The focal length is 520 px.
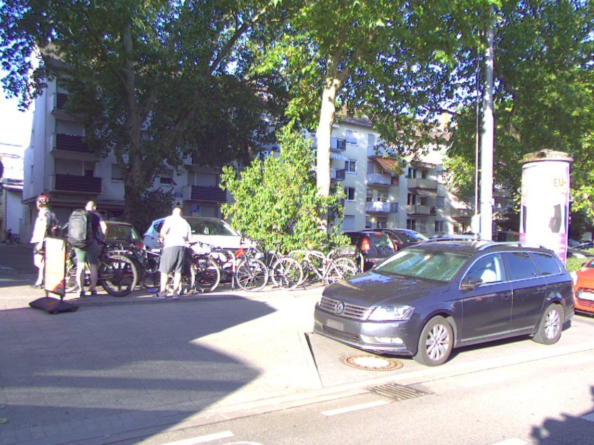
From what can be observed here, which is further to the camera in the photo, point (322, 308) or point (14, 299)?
point (14, 299)

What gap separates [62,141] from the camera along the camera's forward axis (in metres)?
35.5

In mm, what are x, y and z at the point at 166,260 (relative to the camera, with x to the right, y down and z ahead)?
(-2376, 657, 9240)

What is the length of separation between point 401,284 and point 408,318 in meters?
0.61

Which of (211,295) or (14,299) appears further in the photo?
(211,295)

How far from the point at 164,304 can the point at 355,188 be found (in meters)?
45.5

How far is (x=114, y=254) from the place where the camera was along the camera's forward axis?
10.9 metres

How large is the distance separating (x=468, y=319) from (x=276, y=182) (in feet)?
27.8

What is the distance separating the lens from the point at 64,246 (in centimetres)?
780

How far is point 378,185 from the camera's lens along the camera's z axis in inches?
2167

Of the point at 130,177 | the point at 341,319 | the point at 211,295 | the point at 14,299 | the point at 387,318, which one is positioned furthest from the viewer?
the point at 130,177

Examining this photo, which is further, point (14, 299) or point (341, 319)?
point (14, 299)

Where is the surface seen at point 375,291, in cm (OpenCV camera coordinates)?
(97, 83, 647)

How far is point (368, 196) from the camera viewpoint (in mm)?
54489

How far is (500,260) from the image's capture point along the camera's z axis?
7.52 m

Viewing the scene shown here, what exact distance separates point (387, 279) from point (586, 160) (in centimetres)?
1874

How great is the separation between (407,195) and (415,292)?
52.4 metres

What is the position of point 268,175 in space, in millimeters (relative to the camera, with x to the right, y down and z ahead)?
(-828, -1289, 14983)

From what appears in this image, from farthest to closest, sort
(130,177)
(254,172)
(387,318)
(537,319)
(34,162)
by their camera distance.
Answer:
(34,162) > (130,177) > (254,172) > (537,319) > (387,318)

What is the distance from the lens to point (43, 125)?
118 ft

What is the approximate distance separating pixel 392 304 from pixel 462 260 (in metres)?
1.62

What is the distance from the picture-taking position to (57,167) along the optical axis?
120 ft

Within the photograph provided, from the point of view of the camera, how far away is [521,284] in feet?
24.4
